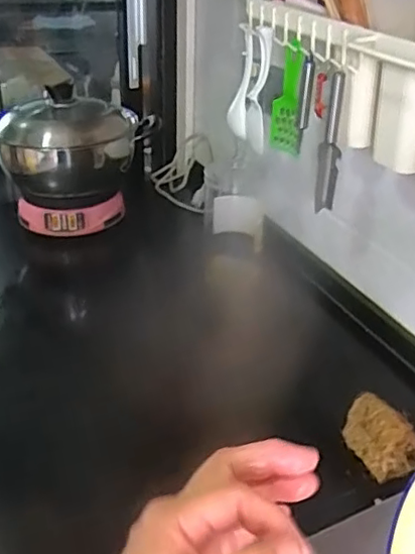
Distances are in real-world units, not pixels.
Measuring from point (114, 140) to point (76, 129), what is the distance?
6.7 centimetres

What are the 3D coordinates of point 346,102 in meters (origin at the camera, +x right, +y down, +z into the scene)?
(0.177, -0.223, 0.766)

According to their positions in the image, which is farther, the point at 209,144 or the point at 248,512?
the point at 209,144

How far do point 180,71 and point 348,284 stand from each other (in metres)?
0.653

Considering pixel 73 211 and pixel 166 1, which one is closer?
pixel 73 211

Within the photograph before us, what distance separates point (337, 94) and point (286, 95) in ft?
0.381

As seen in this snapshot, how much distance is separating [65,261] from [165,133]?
0.372 m

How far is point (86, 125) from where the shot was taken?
1.070 metres

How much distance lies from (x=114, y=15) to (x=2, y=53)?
1291 millimetres

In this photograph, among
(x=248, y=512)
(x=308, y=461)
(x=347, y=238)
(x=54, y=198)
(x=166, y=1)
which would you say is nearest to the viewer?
(x=248, y=512)

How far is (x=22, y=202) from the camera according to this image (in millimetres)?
1160

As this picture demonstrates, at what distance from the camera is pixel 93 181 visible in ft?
3.711

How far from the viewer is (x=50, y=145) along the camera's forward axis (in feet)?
3.380

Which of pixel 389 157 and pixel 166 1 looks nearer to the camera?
pixel 389 157

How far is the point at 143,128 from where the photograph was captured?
112.7 cm

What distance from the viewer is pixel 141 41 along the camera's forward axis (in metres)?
1.252

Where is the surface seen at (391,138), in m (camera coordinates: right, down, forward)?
(0.223, -0.167, 0.726)

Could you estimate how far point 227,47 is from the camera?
1265 millimetres

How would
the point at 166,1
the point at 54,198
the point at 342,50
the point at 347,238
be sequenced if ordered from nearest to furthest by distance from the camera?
the point at 342,50
the point at 347,238
the point at 54,198
the point at 166,1

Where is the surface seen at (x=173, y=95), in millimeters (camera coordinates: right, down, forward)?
(-74, -401, 1343)

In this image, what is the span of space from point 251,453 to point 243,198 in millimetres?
740

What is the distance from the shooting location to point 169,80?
132.7 centimetres

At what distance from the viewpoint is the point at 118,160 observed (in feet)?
3.781
